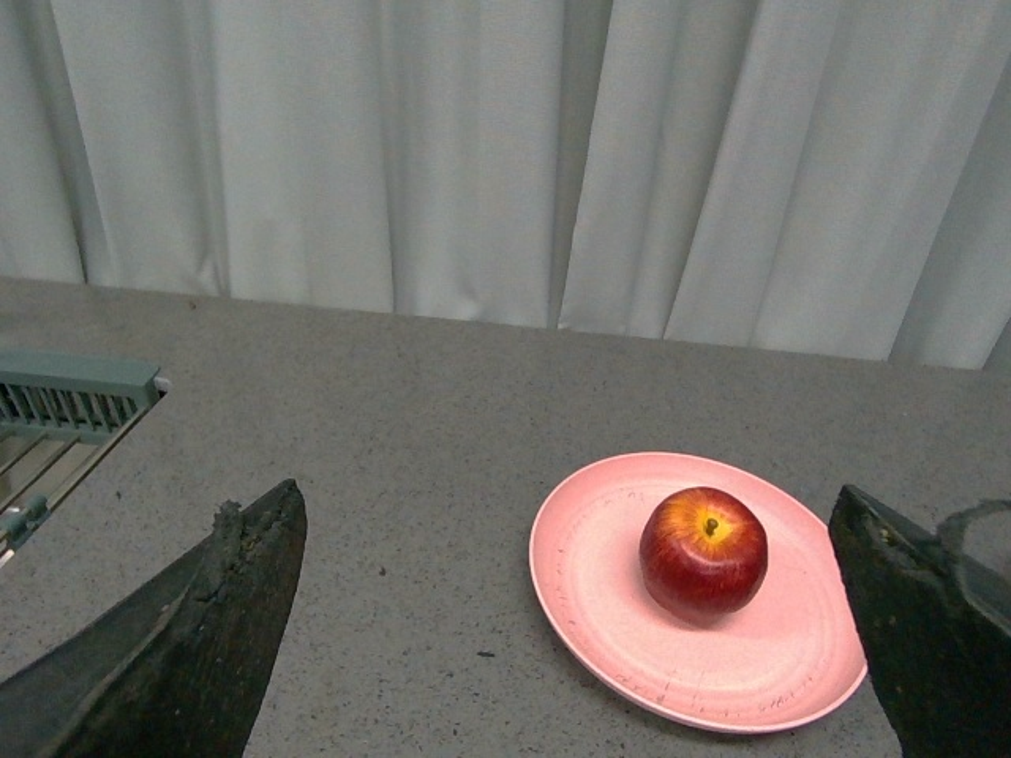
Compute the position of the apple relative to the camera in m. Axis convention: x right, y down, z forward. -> 0.121, 0.095, 0.382
